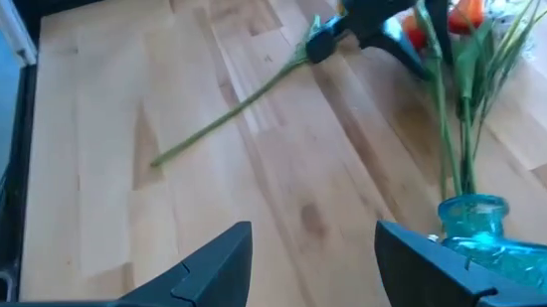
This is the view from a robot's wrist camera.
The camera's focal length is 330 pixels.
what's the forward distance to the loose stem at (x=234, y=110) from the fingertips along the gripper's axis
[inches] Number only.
10.2
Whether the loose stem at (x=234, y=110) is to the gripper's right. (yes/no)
no
